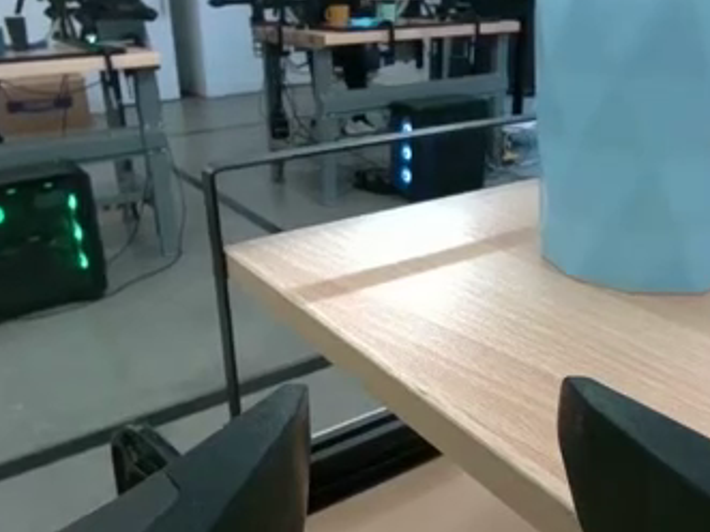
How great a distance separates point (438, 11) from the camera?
3.42 m

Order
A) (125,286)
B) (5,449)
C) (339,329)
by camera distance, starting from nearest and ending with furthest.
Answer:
(339,329) < (5,449) < (125,286)

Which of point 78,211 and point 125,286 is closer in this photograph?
point 78,211

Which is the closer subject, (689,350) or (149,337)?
(689,350)

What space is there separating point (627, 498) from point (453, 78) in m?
3.55

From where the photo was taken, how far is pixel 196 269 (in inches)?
114.69

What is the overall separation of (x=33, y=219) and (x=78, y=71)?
57.3 cm

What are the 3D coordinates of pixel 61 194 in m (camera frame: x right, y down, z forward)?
(-1.038, -0.252, 2.477)

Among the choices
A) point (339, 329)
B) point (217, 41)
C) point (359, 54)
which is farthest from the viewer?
point (217, 41)

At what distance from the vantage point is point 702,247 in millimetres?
227

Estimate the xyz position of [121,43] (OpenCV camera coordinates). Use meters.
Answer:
(-0.804, -0.763, 2.426)

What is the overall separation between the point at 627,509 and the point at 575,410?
1.8 centimetres

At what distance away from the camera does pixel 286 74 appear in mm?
3582

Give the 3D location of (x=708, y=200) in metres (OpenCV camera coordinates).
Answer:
(0.112, -0.021, 0.218)

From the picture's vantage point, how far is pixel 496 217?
1.001ft

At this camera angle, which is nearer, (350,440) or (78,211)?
(350,440)

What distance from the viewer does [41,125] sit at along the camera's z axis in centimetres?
273.3

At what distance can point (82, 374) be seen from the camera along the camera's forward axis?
2174 millimetres

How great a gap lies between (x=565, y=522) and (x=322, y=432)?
246mm

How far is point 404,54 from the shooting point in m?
3.57

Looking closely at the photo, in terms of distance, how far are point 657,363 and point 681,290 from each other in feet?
0.17

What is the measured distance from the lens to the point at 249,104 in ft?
16.59

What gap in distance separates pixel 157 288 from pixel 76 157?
573mm
